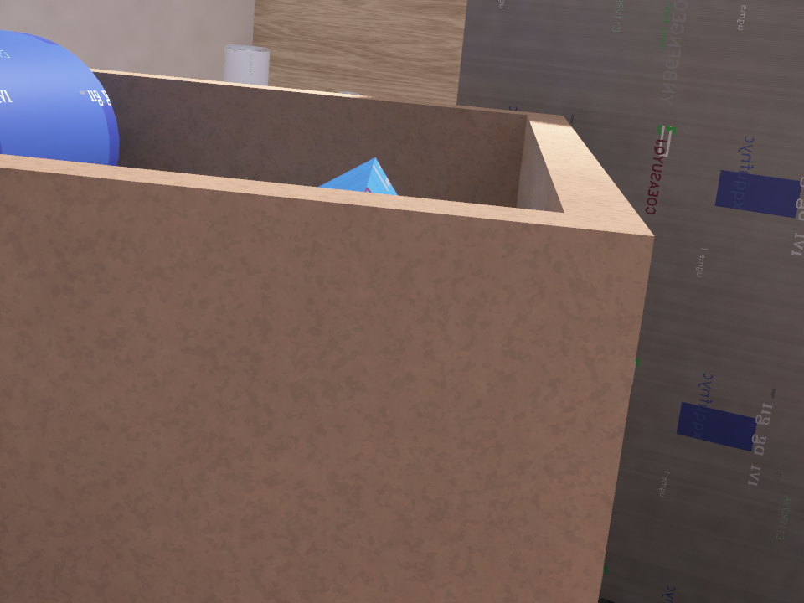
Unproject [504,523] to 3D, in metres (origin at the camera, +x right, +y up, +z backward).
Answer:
(0.016, -0.034, -0.164)

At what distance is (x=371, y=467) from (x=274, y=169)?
0.643ft

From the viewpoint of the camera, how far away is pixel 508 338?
157 mm

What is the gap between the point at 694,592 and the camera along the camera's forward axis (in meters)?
0.374

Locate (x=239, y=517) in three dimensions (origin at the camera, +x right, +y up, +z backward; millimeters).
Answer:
(-25, -33, -167)

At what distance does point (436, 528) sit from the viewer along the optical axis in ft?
0.541

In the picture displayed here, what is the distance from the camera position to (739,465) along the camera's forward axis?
14.12 inches

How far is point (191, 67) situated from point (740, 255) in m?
3.193

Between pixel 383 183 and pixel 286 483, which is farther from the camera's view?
pixel 383 183

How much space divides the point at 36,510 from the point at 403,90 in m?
3.113

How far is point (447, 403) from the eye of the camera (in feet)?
0.524

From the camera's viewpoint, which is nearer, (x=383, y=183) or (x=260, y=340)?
(x=260, y=340)

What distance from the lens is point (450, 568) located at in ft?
0.546

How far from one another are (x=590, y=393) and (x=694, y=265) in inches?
8.17

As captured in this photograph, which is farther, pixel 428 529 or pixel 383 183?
pixel 383 183

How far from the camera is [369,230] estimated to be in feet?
0.506

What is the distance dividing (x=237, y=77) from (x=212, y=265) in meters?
1.682

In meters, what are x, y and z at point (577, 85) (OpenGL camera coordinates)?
(0.058, 0.071, -0.357)

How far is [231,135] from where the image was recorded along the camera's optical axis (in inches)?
13.48

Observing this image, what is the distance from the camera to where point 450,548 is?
0.166 meters

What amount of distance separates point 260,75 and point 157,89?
4.894ft
